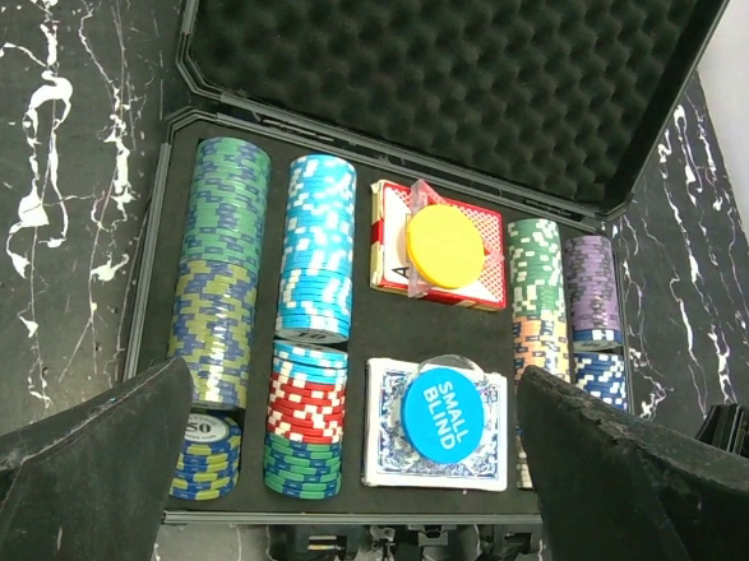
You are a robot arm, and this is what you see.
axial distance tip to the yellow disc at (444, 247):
5.7 inches
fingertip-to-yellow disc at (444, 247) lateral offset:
2.0 inches to the right
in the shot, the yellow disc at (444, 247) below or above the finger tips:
above
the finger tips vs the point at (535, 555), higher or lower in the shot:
higher
